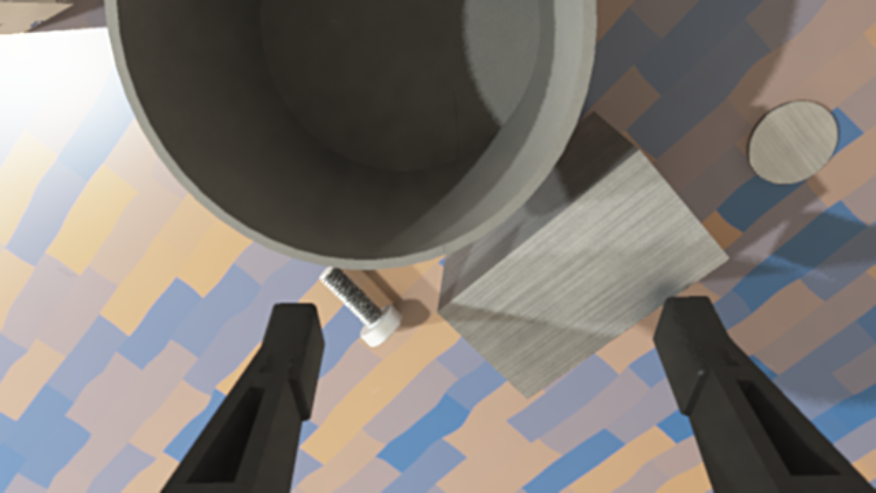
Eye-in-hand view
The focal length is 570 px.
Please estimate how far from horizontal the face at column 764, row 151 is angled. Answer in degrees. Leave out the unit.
0
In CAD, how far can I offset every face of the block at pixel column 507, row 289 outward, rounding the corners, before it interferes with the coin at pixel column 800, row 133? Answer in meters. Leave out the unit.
0.03
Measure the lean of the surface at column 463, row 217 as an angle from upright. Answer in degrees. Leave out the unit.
1
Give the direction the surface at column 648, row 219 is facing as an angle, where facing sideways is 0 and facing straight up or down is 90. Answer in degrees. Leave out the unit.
90
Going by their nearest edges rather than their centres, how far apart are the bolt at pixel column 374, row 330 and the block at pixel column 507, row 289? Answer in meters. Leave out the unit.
0.03
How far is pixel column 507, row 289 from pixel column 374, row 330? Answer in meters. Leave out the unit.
0.07
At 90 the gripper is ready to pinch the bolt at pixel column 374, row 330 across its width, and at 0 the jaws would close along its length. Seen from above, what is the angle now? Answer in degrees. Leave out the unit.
51
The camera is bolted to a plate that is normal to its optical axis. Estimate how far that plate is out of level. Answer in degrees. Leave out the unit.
23
